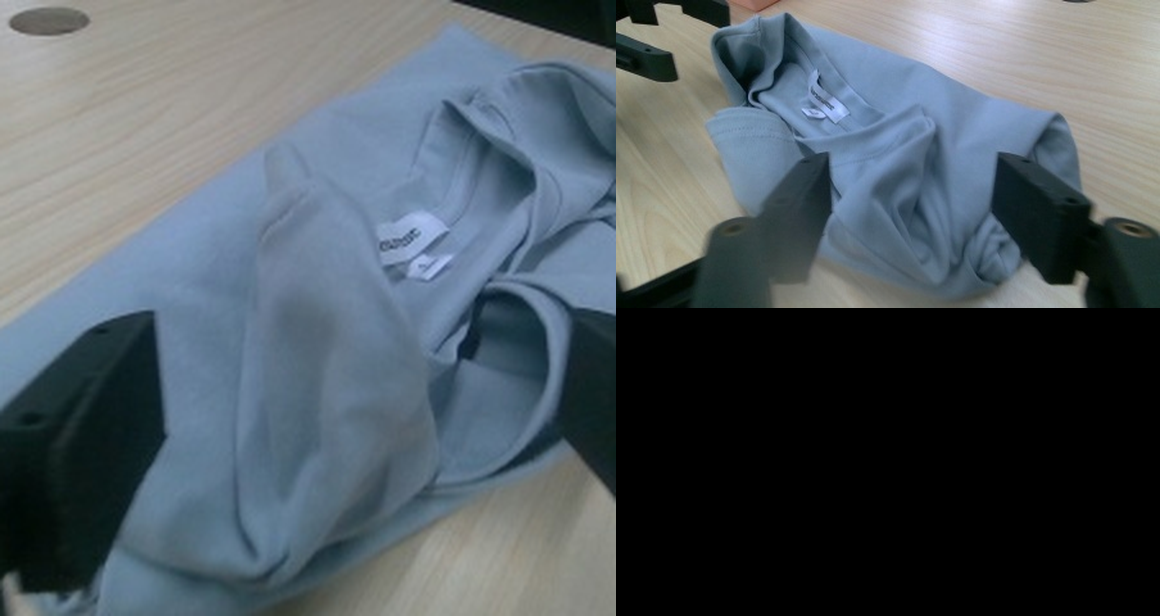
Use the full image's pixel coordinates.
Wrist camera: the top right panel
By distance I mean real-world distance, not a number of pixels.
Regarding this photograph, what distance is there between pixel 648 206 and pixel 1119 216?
313 mm

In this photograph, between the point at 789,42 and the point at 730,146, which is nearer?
the point at 730,146

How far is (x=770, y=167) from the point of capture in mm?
177

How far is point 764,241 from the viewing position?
0.201ft

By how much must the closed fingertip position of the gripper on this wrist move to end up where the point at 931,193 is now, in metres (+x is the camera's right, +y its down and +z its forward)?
(0.016, 0.013, 0.044)

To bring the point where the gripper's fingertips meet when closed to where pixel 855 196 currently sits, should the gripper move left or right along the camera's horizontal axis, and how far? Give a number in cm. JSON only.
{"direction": "left", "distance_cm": 2.3}

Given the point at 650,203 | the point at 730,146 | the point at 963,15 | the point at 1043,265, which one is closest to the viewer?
the point at 1043,265

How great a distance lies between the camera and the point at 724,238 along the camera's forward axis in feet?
0.197

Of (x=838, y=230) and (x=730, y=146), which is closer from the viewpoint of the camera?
(x=838, y=230)

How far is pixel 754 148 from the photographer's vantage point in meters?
0.179

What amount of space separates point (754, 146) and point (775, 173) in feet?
0.076

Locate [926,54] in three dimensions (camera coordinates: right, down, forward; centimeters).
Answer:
(3.9, -9.6, 26.8)

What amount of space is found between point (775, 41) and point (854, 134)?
118mm

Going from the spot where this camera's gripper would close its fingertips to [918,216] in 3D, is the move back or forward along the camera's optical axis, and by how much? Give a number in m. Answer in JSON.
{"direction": "forward", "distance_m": 0.037}

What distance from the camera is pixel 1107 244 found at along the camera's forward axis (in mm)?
60

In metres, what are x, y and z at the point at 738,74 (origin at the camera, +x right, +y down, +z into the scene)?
(-0.131, -0.071, 0.246)

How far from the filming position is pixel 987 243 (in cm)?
13.8

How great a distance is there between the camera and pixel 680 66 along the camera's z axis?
32.7 cm

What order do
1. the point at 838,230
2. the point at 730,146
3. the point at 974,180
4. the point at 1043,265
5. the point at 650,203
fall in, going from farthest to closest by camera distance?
the point at 650,203, the point at 730,146, the point at 974,180, the point at 838,230, the point at 1043,265

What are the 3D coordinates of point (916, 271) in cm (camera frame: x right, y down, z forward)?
(1.3, 5.0, 11.9)

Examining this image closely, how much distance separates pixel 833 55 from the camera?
238 mm

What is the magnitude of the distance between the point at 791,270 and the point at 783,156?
0.127 metres

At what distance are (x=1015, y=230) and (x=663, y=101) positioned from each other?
34.7cm

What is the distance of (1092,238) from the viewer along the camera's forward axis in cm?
6.8

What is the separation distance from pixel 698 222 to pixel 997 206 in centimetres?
19.7

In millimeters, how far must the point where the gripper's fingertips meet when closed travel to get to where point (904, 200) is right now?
28
